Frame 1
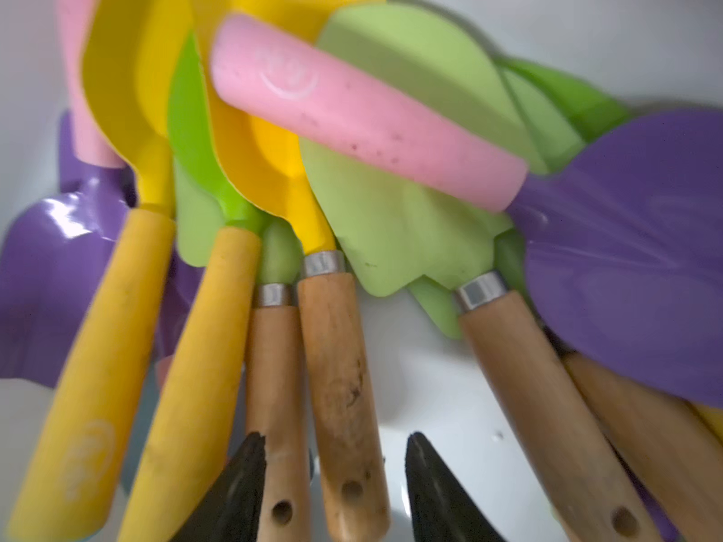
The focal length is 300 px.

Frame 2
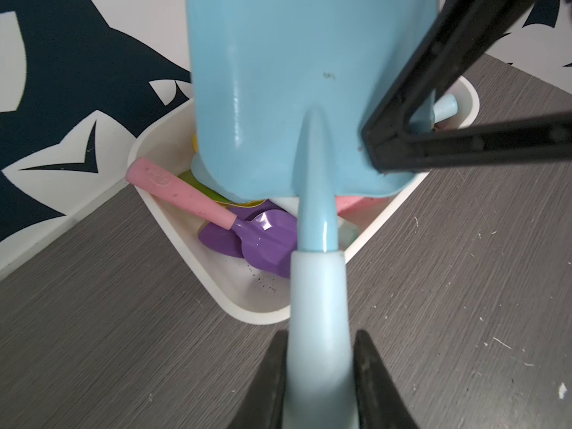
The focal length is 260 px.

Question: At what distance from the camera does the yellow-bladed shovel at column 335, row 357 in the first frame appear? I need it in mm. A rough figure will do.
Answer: 94 mm

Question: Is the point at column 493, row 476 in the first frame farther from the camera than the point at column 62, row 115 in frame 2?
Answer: no

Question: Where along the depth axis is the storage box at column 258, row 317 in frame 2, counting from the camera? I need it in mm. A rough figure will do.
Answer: 207 mm

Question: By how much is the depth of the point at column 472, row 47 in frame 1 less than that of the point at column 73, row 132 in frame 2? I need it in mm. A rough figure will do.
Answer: 239 mm

